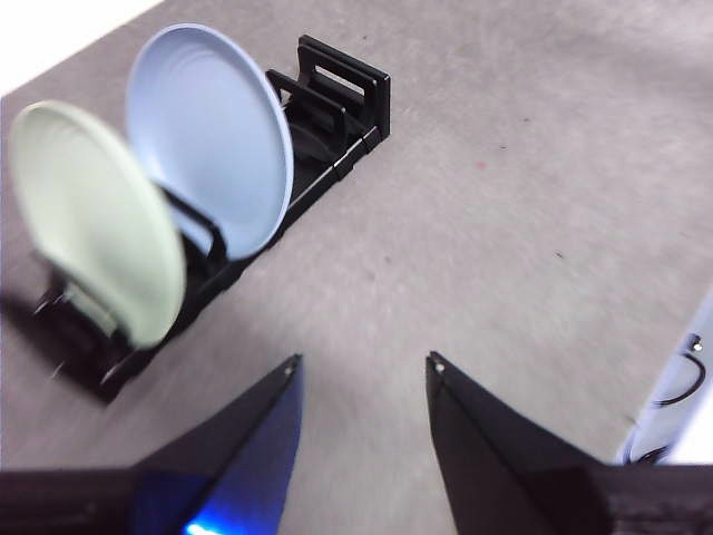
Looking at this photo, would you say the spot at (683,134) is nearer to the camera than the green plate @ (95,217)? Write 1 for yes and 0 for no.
0
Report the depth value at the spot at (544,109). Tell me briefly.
The depth of the spot at (544,109) is 585 millimeters.
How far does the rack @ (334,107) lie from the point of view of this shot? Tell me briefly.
The camera depth at the rack @ (334,107) is 495 millimeters.
